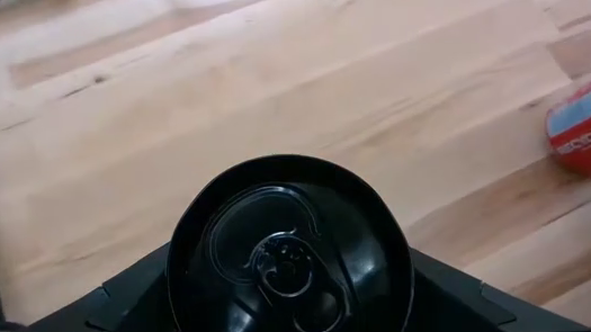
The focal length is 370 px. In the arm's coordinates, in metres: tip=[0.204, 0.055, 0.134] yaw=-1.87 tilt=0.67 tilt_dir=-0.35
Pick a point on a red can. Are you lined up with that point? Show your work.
Red can: pixel (576, 126)
Spot straight below the gripper: (281, 257)
Gap right in the image ≈ 0.225 m
Gap up in the image ≈ 0.108 m
Image right, in the arm's axes = (cos(yaw), sin(yaw)) = (cos(-1.87), sin(-1.87)) = (-0.295, -0.956)
Image up, in the arm's axes = (-sin(yaw), cos(yaw)) = (0.956, -0.295)
Move = gap right × image right + gap up × image up = 0.225 × (-0.295, -0.956) + 0.108 × (0.956, -0.295) = (0.037, -0.247) m
Target = tip + move = (0.204, 0.055) + (0.037, -0.247) = (0.241, -0.192) m
Distance to move = √(0.037² + (-0.247)²) = 0.250 m
Lined up (within 0.02 m)? 0.250 ≥ 0.02, so no
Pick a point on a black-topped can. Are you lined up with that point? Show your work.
Black-topped can: pixel (288, 274)
Spot straight below the gripper: (281, 257)
Gap right in the image ≈ -0.001 m
Gap up in the image ≈ -0.007 m
Image right, in the arm's axes = (cos(yaw), sin(yaw)) = (cos(-1.87), sin(-1.87)) = (-0.295, -0.956)
Image up, in the arm's axes = (-sin(yaw), cos(yaw)) = (0.956, -0.295)
Move = gap right × image right + gap up × image up = -0.001 × (-0.295, -0.956) + (-0.007) × (0.956, -0.295) = (-0.006, 0.003) m
Target = tip + move = (0.204, 0.055) + (-0.006, 0.003) = (0.198, 0.058) m
Distance to move = √((-0.006)² + 0.003²) = 0.007 m
Lined up (within 0.02 m)? 0.007 < 0.02, so yes
